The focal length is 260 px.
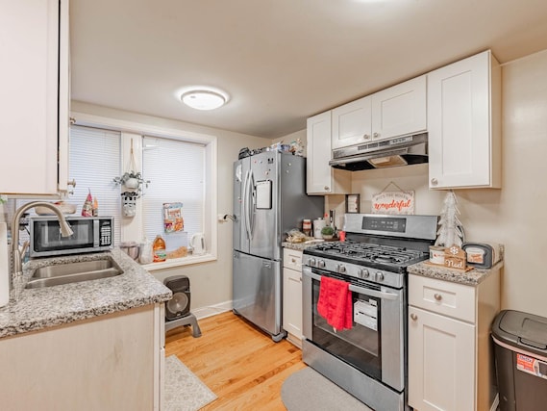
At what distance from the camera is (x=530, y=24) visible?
1.46 metres

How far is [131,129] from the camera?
2.62 metres

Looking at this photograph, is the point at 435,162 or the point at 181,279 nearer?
the point at 435,162

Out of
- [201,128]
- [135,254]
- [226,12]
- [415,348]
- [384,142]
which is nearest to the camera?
[226,12]

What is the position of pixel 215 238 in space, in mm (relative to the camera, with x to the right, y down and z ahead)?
(-709, 399, 3180)

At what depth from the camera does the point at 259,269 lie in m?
2.78

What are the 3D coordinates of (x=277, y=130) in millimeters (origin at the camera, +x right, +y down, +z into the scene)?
(39, -940, 3327)

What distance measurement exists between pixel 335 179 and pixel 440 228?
3.10 feet

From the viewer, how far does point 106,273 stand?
1.63 meters

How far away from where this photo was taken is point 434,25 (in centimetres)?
143

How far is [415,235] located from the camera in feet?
6.99

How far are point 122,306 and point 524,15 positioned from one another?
232cm

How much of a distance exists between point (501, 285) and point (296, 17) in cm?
214

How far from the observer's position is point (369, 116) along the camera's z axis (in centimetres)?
221

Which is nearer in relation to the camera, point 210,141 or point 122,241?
point 122,241

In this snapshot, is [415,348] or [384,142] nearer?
[415,348]

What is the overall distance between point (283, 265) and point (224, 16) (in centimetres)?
202

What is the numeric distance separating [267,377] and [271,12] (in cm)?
239

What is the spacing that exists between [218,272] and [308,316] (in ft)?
4.55

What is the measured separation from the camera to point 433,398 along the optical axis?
1595 millimetres

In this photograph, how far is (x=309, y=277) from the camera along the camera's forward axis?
2.19m

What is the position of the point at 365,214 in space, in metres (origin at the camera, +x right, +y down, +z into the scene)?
(0.84, 0.08, 2.48)

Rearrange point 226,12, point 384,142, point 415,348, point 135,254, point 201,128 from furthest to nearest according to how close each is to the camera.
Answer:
point 201,128, point 135,254, point 384,142, point 415,348, point 226,12
